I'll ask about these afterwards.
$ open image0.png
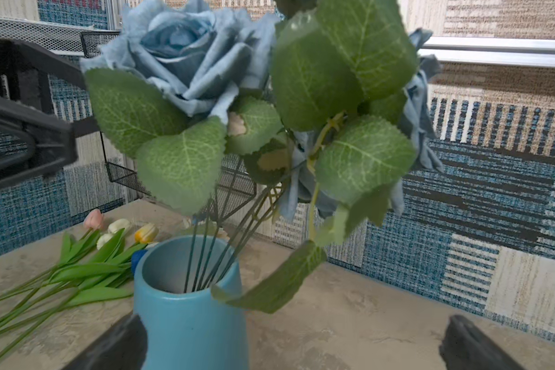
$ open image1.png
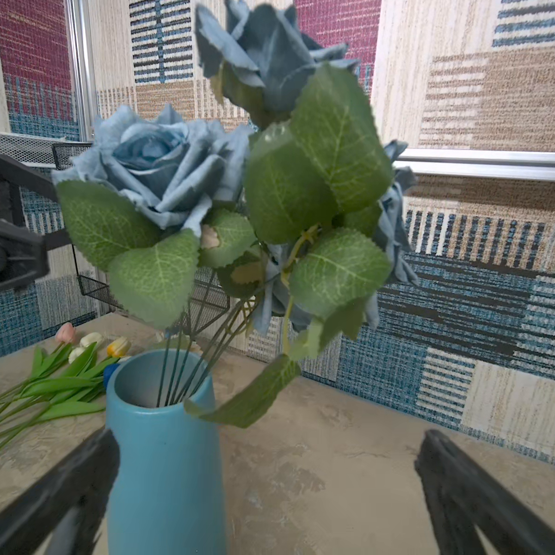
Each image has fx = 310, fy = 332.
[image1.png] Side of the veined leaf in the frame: left.
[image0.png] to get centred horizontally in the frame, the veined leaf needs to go right.
